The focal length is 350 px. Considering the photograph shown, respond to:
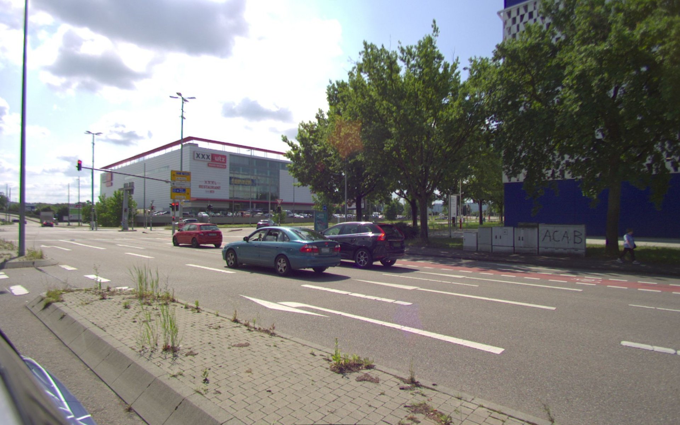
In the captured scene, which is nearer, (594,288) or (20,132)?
(594,288)

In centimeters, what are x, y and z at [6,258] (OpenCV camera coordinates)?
(-1111, 154, 1197)

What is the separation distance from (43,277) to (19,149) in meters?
6.41

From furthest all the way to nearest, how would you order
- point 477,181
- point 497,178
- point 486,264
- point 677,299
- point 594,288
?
point 497,178 > point 477,181 > point 486,264 > point 594,288 > point 677,299

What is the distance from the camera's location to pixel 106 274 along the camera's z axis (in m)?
9.87

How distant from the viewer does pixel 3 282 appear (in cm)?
847

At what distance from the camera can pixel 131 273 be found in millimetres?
10220

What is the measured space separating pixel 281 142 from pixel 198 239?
1532 cm

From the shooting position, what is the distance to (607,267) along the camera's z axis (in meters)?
14.4

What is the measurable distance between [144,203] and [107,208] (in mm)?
14090

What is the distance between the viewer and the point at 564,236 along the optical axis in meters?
17.9

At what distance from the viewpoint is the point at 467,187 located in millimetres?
54185

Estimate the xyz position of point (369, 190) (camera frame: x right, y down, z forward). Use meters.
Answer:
(3.50, -2.01, 35.13)

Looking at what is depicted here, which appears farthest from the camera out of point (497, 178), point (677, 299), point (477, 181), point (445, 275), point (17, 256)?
point (497, 178)

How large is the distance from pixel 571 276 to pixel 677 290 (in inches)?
109

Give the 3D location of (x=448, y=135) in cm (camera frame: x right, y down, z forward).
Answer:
(674, -438, 2090)

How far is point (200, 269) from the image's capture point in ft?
37.4

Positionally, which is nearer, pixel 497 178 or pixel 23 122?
pixel 23 122

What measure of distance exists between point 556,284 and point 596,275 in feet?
12.7

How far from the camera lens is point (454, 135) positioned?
2368 cm

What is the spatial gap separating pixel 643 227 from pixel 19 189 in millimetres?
37781

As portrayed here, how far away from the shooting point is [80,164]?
96.3ft

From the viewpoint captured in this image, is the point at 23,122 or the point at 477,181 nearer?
the point at 23,122
